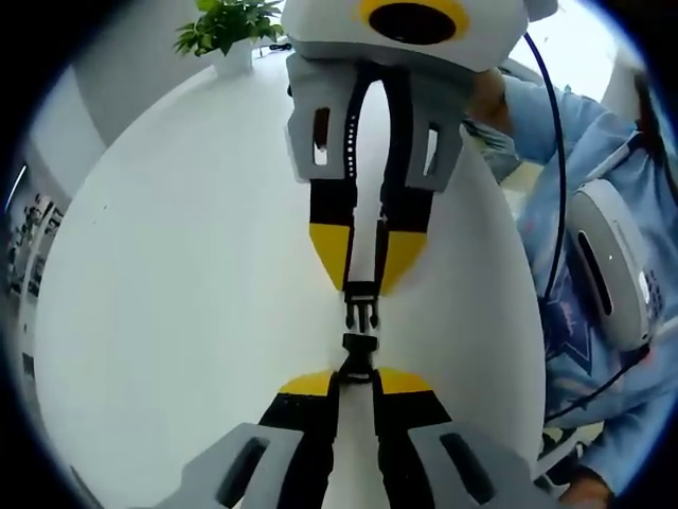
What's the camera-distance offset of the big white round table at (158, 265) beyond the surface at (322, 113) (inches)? 3.0in
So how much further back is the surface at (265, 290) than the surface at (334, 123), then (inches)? 2.7in
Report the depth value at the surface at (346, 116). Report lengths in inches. 3.1in
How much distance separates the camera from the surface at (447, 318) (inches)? 5.5in
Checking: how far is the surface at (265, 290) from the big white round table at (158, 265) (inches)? 4.9in
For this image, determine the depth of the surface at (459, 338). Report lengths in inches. 5.2in
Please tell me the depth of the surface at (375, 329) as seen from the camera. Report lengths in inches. 5.4in
